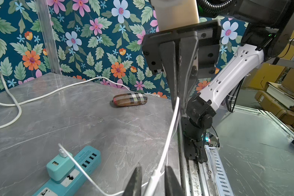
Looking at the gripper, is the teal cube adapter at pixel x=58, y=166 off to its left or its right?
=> Easy: left.
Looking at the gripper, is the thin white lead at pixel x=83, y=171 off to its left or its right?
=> Easy: left.
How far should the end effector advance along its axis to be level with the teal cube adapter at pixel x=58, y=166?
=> 10.0 cm from the fingertips.
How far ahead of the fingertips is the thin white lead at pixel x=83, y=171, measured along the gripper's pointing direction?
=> About 12.2 cm.
